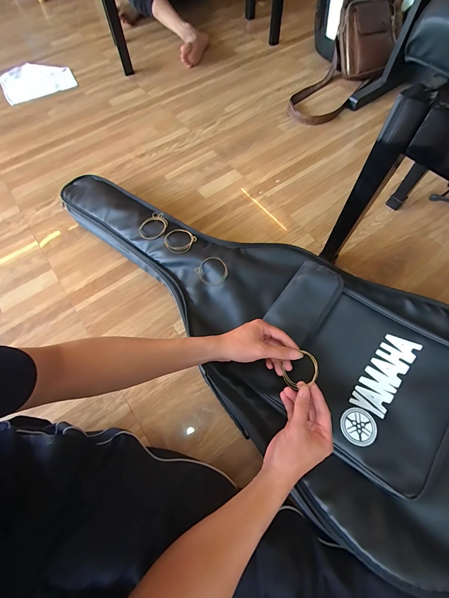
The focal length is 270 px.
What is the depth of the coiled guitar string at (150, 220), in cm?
60.6
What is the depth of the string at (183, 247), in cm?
58.0
